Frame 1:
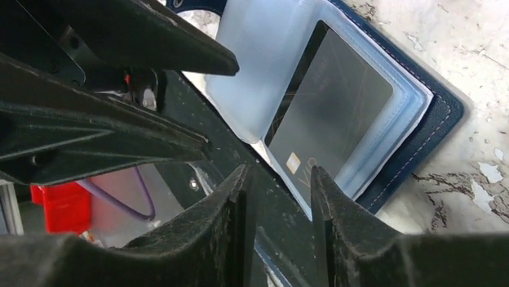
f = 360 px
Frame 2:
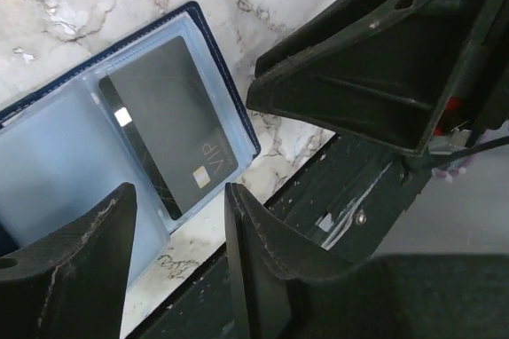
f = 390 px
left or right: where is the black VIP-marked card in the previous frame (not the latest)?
Right.
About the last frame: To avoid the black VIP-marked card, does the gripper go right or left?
Right.
